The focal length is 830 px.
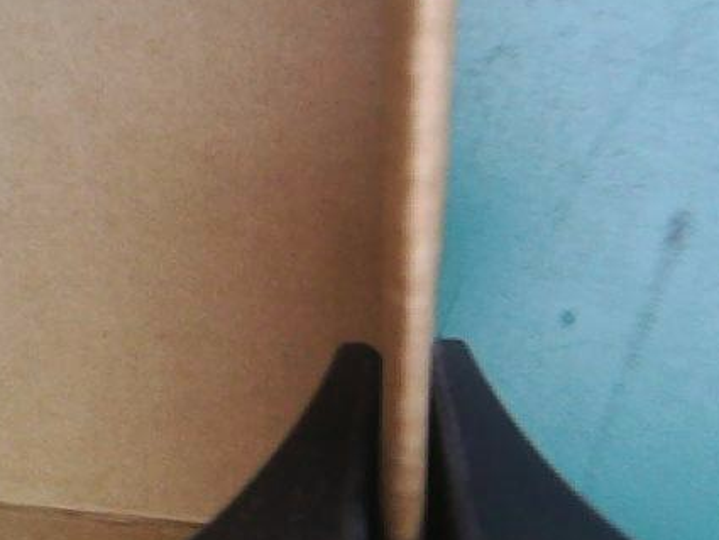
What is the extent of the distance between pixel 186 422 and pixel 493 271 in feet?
0.303

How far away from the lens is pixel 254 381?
176 mm

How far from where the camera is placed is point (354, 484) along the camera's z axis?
85mm

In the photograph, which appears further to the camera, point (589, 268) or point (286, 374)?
point (589, 268)

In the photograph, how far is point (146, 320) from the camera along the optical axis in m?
0.174

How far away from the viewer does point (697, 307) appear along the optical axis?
0.757 ft

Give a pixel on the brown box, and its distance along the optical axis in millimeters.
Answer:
(105, 156), 163 millimeters

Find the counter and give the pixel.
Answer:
[696,156]

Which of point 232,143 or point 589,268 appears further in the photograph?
point 589,268

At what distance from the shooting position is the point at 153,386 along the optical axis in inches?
7.07

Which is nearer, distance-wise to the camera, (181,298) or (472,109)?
(181,298)

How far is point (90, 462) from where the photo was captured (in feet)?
0.616

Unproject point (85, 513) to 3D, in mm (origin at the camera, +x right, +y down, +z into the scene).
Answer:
(-59, 52, 192)

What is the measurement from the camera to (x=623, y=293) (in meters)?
0.230

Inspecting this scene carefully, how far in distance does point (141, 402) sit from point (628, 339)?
0.131 m

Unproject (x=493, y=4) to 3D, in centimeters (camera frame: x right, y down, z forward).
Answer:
(3.5, -6.9, 21.0)

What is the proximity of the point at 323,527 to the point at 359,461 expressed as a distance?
1.3 centimetres

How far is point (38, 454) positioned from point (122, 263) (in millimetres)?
49

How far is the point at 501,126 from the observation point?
21.9 centimetres
